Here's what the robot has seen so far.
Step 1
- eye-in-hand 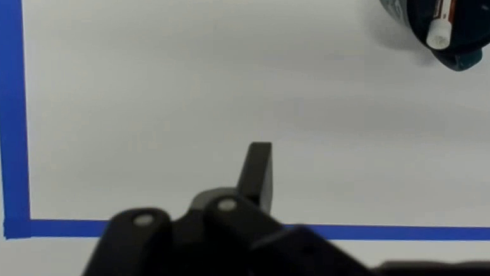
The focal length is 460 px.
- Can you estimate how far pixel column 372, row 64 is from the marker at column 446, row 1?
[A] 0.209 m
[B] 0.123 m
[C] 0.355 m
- [B]
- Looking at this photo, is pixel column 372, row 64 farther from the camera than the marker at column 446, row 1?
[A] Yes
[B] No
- [A]
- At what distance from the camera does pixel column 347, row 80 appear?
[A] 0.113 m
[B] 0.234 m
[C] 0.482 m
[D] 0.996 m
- [C]
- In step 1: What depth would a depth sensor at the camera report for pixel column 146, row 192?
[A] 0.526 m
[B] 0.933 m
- [A]
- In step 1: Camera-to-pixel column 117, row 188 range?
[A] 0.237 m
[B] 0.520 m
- [B]
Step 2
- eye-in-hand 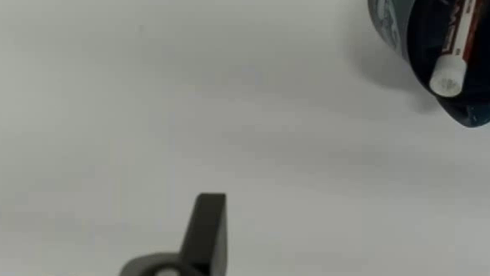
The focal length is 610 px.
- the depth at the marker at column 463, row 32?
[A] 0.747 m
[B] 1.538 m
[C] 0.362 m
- [C]
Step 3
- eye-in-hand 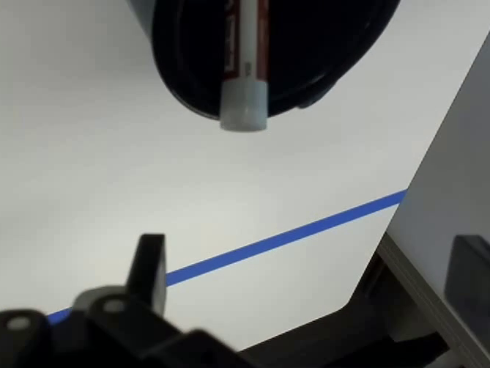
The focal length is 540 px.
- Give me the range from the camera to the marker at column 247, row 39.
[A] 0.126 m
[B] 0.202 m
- [B]
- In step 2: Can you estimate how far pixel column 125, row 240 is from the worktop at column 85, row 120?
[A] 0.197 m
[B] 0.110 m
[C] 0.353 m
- [B]
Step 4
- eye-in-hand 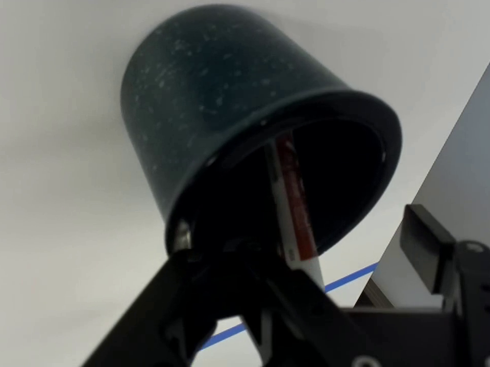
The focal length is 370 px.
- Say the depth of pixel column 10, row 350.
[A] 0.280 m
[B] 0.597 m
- [A]
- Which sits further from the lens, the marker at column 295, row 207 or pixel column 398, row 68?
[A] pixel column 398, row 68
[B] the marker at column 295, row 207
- [A]
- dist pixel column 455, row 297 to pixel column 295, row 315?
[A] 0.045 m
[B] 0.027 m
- [A]
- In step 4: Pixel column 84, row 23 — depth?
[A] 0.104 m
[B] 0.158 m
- [B]
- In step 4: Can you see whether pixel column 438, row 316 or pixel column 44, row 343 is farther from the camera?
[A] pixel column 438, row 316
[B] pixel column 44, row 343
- [B]
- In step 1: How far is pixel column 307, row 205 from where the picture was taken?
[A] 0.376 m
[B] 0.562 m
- [B]
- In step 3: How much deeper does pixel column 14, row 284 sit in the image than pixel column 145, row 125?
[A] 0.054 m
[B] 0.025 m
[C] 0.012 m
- [A]
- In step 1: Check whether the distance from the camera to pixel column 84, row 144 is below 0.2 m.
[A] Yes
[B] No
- [B]
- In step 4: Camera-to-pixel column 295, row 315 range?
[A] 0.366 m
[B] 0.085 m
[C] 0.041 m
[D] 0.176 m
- [B]
